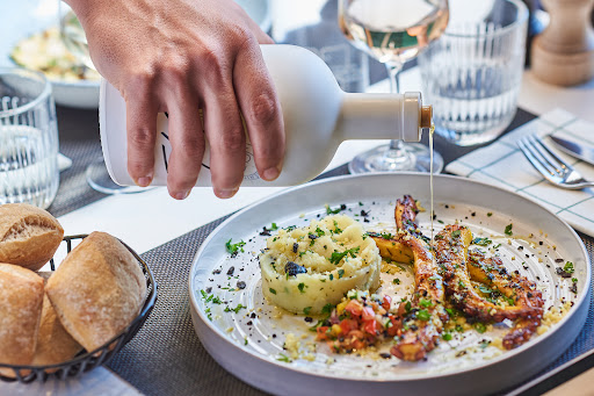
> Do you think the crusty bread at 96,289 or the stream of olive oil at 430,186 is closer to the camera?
The crusty bread.
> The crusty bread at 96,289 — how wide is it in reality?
0.070 m.
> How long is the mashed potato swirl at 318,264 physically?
0.080 m.
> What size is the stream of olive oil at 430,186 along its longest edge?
0.098 m.
